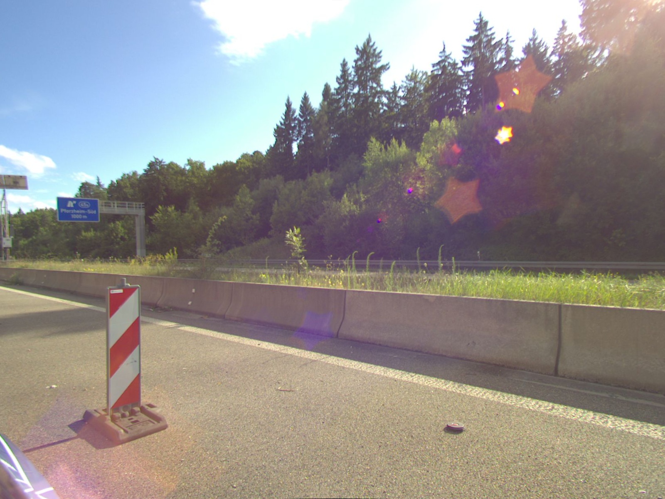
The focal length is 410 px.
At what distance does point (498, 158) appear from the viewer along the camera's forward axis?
2584 cm

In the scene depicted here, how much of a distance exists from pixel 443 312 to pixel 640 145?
21475mm

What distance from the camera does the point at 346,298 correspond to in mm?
7350

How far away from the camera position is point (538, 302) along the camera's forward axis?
17.1 ft

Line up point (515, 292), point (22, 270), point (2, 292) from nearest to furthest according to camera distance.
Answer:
point (515, 292)
point (2, 292)
point (22, 270)

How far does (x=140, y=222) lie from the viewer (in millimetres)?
60641

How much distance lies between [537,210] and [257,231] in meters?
38.7

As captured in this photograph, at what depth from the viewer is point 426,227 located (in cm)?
3228

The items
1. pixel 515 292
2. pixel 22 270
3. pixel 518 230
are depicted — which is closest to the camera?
pixel 515 292

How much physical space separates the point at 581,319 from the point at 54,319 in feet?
35.6

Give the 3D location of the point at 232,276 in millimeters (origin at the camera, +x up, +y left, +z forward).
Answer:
(-694, 2667, 11077)

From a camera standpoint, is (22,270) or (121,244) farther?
(121,244)

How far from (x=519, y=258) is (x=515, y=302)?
22551mm

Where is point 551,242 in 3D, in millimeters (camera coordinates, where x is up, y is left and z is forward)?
(438, -13647, 25591)

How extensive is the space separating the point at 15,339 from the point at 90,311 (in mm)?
3871

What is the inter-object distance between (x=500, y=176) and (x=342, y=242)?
14.1 m

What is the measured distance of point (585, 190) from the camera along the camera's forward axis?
75.5 feet

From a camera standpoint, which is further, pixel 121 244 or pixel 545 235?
pixel 121 244

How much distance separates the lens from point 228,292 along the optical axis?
9756mm

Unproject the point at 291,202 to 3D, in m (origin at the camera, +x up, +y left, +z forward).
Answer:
(4.92, 4.36, 44.60)

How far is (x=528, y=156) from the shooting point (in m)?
25.1

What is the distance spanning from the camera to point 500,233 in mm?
28667
